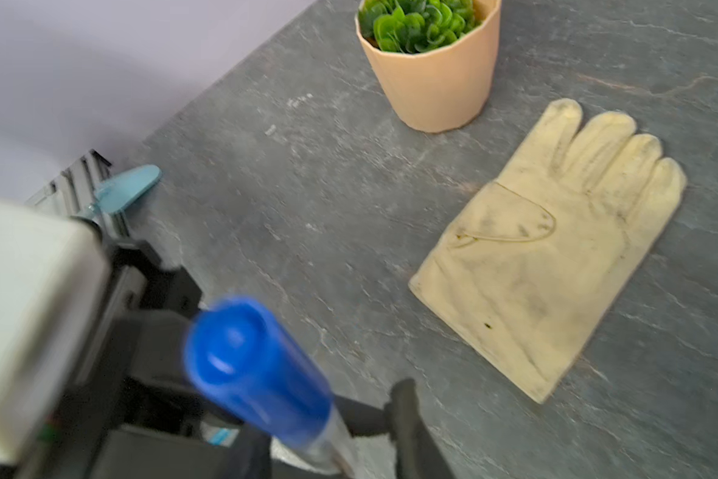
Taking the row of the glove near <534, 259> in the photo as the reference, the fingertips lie below it.
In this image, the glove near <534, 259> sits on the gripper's right.
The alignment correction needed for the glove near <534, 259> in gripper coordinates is 17.7 cm right and 11.7 cm down.
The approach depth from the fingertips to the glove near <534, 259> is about 22.9 cm.
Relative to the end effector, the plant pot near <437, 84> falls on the right.
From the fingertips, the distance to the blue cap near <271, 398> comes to 3.0 cm.
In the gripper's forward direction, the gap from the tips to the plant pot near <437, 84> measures 31.9 cm.
